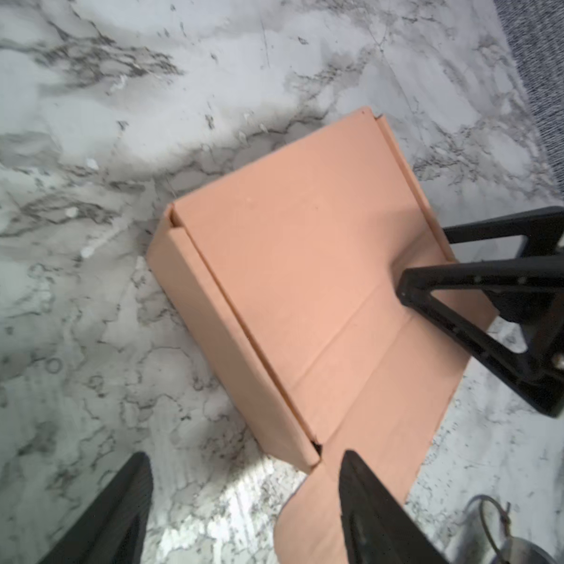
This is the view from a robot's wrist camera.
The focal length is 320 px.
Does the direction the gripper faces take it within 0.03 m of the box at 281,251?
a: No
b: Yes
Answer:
a
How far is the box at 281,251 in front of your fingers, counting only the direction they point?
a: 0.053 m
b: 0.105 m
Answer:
a
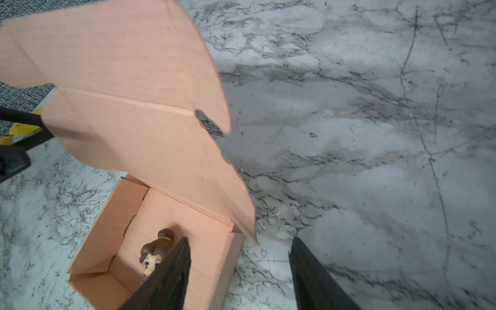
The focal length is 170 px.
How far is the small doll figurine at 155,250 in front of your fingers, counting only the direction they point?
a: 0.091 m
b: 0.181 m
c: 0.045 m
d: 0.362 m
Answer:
c
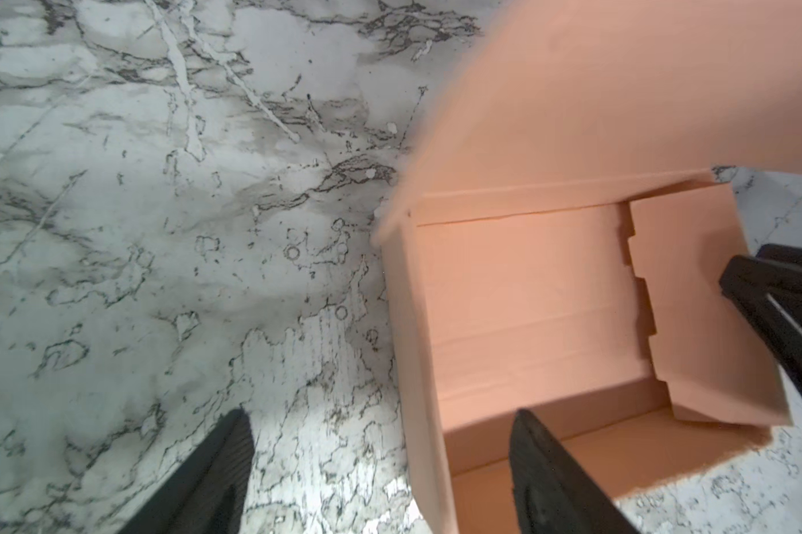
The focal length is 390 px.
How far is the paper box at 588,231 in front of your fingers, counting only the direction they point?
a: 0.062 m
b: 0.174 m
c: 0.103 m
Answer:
c
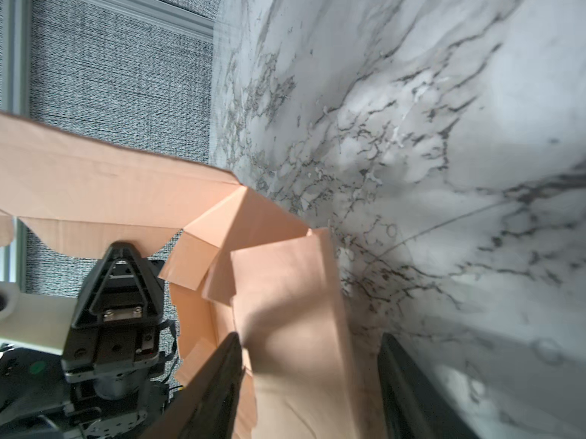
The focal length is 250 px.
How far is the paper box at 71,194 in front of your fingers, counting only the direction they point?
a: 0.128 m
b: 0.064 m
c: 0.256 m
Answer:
b
